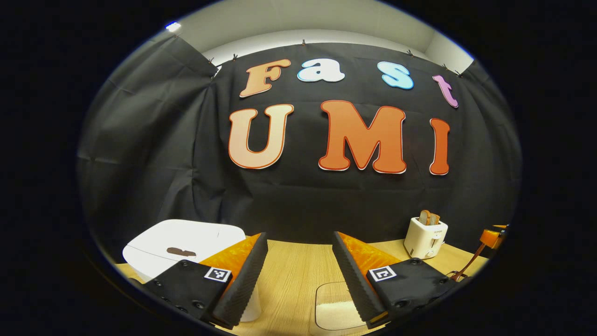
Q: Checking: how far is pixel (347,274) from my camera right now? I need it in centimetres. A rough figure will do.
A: 8
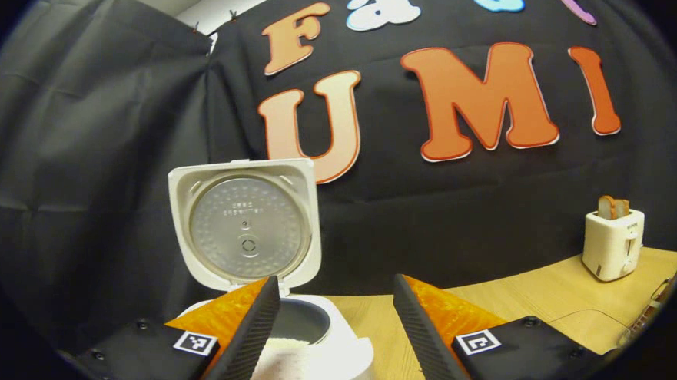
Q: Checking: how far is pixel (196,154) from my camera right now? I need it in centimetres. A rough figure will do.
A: 81
